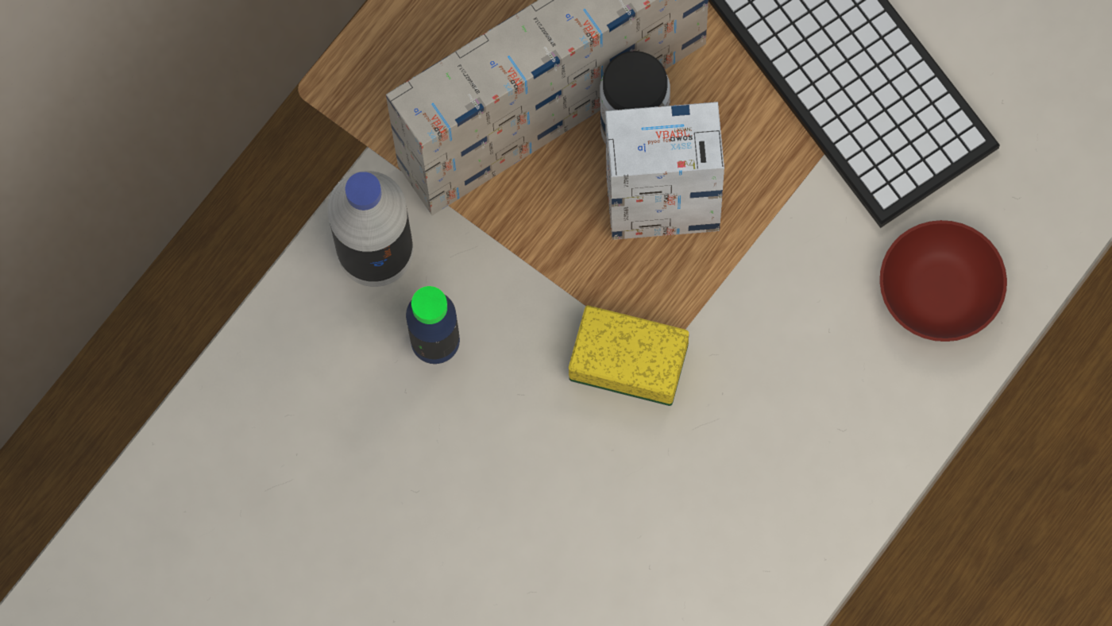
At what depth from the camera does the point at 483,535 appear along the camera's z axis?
334.4cm

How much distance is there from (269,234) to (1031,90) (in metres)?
1.179

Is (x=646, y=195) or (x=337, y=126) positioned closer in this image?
(x=646, y=195)

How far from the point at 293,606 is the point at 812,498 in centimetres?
45.7

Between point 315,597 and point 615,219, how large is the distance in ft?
1.370

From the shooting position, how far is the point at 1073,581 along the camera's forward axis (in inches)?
166.44

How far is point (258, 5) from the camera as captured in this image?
412.2cm

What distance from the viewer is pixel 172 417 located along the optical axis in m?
3.380

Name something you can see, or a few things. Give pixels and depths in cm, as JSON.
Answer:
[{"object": "keyboard", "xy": [863, 95], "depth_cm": 343.8}, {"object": "sponge", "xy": [628, 355], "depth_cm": 335.0}]

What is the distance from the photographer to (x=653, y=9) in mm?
3306

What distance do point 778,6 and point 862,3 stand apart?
76 mm

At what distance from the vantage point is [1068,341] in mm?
4308

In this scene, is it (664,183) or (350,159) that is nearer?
(664,183)

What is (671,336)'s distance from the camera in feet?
11.006

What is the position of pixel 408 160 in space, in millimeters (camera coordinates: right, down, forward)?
(-128, -132, 3367)

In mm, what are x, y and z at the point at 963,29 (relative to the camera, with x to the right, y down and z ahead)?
(366, -254, 3474)

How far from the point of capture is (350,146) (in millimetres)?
4390
